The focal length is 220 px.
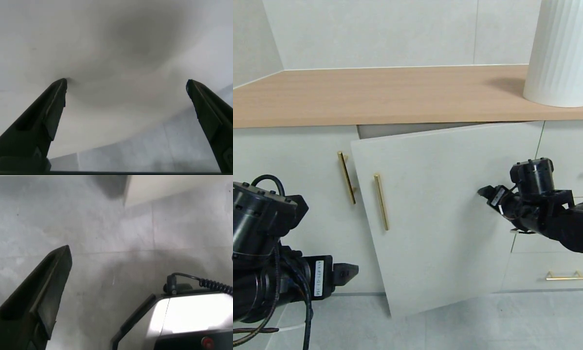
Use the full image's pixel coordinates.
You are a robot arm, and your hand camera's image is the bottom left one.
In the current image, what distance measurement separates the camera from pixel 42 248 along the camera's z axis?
728mm

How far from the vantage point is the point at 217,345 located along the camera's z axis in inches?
19.94

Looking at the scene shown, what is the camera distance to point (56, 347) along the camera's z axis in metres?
0.742

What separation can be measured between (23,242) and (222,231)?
0.668 metres

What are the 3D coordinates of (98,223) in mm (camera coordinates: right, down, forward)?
(-59, -127, 732)

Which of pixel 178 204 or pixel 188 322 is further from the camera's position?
pixel 178 204

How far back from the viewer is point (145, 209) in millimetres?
736

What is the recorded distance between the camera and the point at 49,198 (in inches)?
28.46

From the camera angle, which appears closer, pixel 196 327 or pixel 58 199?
pixel 196 327

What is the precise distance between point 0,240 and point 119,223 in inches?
14.83

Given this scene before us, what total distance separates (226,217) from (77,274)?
21.71 inches

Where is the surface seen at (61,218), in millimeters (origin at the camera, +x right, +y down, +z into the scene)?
(-177, -141, 727)

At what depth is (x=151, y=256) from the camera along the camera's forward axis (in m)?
0.740

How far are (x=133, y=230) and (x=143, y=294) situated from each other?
0.222 metres

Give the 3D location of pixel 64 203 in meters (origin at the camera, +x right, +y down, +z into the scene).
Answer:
(-0.165, -0.191, 0.726)

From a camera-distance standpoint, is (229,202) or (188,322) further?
(229,202)

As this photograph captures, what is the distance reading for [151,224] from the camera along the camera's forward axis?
736 millimetres

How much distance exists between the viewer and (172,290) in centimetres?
51.6

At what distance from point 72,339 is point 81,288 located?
0.173 m

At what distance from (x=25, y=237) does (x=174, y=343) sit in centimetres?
54.7

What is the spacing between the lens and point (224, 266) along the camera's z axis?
75.3cm
